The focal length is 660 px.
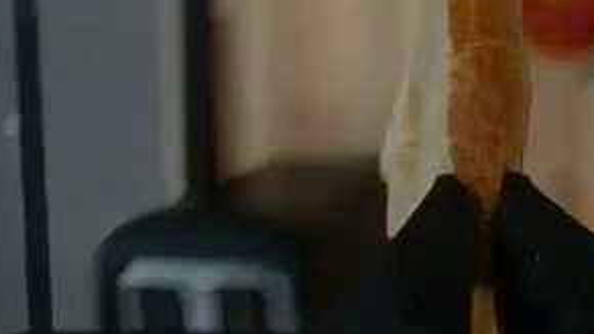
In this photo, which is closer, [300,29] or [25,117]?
[300,29]

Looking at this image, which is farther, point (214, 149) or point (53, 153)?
point (53, 153)

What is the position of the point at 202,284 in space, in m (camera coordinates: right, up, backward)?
(-0.039, -0.050, -0.309)

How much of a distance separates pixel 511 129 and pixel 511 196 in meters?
0.012

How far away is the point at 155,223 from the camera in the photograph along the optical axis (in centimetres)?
32.9

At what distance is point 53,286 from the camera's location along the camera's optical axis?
1657 millimetres

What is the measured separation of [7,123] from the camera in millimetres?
1661

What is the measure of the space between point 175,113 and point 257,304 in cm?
21.0

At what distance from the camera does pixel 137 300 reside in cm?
32.6

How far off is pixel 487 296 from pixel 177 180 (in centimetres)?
39.9

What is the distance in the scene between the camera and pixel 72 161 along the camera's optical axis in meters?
1.579

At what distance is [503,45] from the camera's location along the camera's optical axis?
3.97 inches

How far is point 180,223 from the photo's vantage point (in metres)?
0.323

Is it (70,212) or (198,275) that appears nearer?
(198,275)

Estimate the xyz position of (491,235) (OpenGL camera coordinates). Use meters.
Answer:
(0.028, -0.010, -0.092)

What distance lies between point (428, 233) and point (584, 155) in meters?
0.333

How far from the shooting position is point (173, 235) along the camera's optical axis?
1.041 feet

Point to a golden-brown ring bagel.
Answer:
[466,58]
